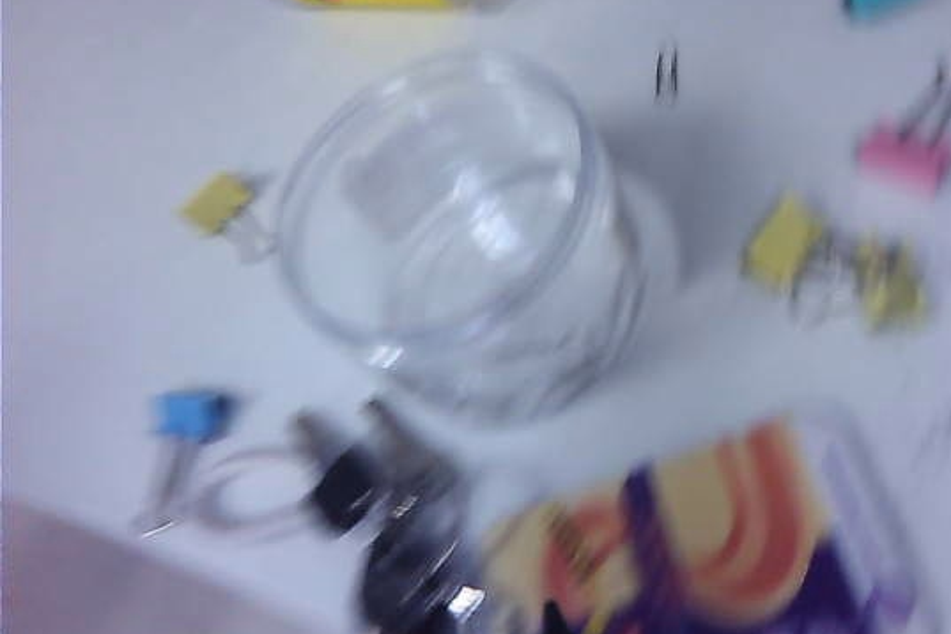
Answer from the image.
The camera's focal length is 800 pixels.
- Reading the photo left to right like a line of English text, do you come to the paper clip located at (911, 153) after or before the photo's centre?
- After
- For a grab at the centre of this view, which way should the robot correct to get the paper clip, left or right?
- Right
